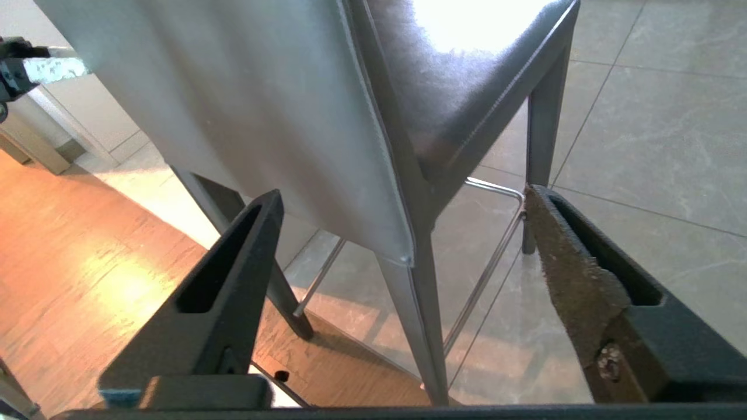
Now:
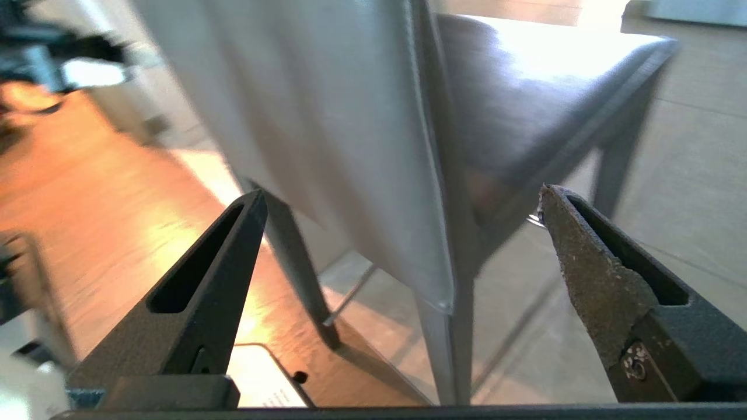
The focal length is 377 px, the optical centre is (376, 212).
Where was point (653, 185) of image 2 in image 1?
[577, 138]
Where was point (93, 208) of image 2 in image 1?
[12, 251]
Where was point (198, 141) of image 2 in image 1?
[124, 160]
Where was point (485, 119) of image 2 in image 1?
[422, 85]
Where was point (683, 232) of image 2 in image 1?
[608, 176]
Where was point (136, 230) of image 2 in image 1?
[70, 265]
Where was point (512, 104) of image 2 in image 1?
[445, 68]
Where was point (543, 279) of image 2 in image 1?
[497, 240]
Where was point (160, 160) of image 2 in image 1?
[83, 187]
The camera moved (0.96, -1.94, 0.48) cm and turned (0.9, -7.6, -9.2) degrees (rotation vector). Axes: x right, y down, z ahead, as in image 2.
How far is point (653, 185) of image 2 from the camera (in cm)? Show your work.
Match in image 1: (577, 138)
Lens distortion: small
Corrected for the turn = (577, 138) rotated by (-0.9, 7.6, 9.2) degrees = (656, 178)
Parallax in y = 178 - 185 = -7 px, too small to triangulate
Estimated depth ≈ 99.6 cm
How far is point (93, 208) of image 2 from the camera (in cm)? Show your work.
Match in image 1: (12, 251)
Lens distortion: small
Corrected for the turn = (12, 251) rotated by (-0.9, 7.6, 9.2) degrees = (96, 204)
Parallax in y = 204 - 208 = -4 px, too small to triangulate
Estimated depth ≈ 148.2 cm
